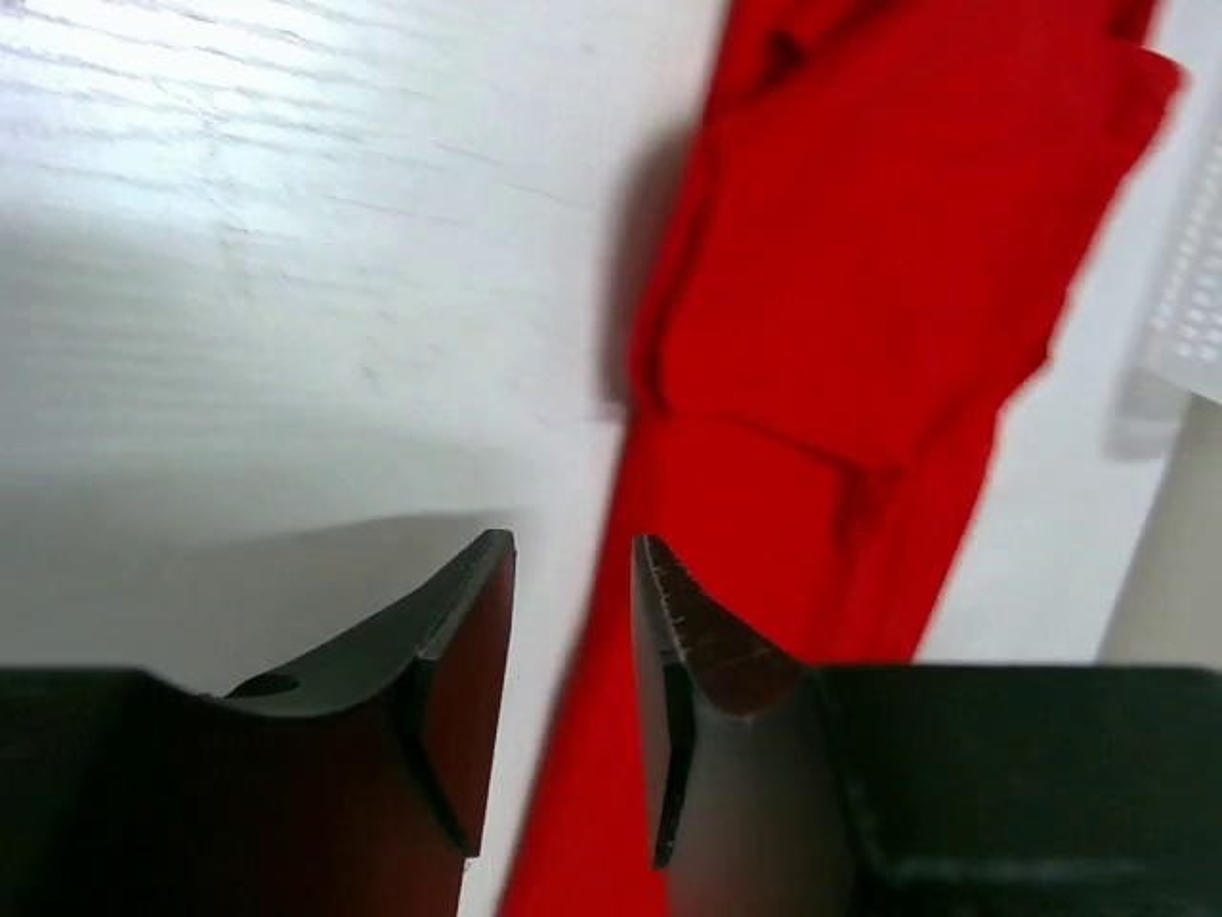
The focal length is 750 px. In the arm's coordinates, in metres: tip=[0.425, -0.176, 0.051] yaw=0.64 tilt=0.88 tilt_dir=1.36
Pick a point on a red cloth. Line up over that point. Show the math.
Red cloth: pixel (909, 163)
Going straight down, the gripper lands at: (481, 503)
Offset right in the image ≈ 0.150 m
Offset up in the image ≈ 0.076 m
Image right, in the arm's axes = (cos(yaw), sin(yaw)) = (cos(0.64), sin(0.64)) = (0.802, 0.597)
Image up, in the arm's axes = (-sin(yaw), cos(yaw)) = (-0.597, 0.802)
Move = offset right × image right + offset up × image up = 0.150 × (0.802, 0.597) + 0.076 × (-0.597, 0.802) = (0.075, 0.151) m
Target = tip + move = (0.425, -0.176) + (0.075, 0.151) = (0.500, -0.025) m
Distance to move = √(0.075² + 0.151²) = 0.169 m
Lined up before the move (within 0.02 m)? 0.169 ≥ 0.02, so no
